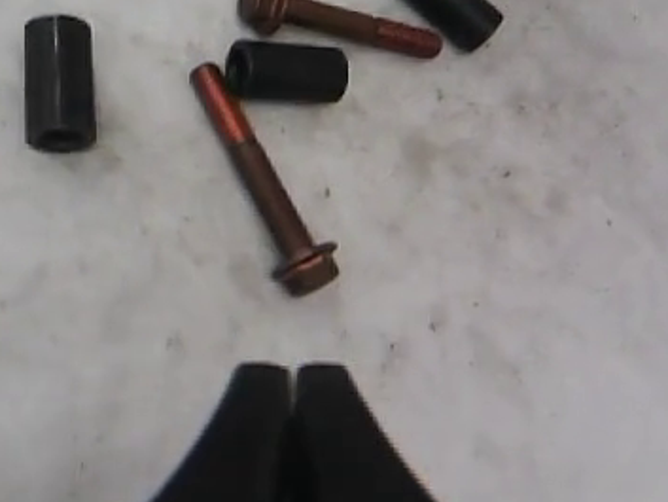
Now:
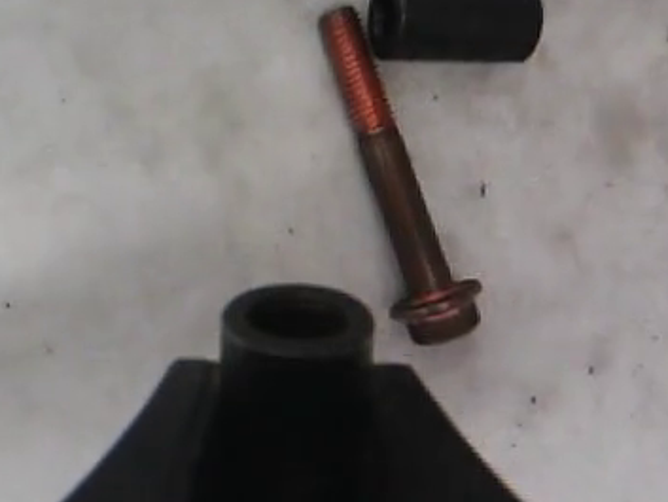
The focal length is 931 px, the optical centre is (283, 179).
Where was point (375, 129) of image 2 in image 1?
[241, 139]
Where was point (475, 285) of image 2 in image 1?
[332, 246]
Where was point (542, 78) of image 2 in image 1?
[356, 120]
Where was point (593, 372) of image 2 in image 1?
[434, 329]
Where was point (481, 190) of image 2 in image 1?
[326, 193]
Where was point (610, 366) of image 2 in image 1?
[447, 325]
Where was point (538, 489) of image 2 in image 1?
[409, 422]
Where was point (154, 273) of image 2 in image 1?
[83, 248]
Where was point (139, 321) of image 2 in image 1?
[73, 283]
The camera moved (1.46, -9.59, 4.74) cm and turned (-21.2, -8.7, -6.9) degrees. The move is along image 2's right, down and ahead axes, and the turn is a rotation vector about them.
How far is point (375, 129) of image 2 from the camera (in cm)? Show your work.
In image 1: (241, 139)
Lens distortion: small
Corrected for the turn = (241, 139) rotated by (21.2, 8.7, 6.9) degrees = (415, -226)
Shift in y = -226 - 129 = -355 px
Pixels from centre = -226 - 179 = -405 px
Depth = (focal length · move down - pixels from centre · move ahead) / shift = (931 · (-9.59) - (-405) · 4.74) / (-355) = (-8928.29 - (-1919.7)) / (-355) = -7008.59 / (-355) = 19.7 cm
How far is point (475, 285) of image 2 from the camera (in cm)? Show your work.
In image 1: (332, 246)
Lens distortion: small
Corrected for the turn = (332, 246) rotated by (21.2, 8.7, 6.9) degrees = (495, -94)
Shift in y = -94 - 285 = -379 px
Pixels from centre = -94 - 179 = -273 px
Depth = (focal length · move down - pixels from centre · move ahead) / shift = (931 · (-9.59) - (-273) · 4.74) / (-379) = (-8928.29 - (-1294.02)) / (-379) = -7634.27 / (-379) = 20.1 cm
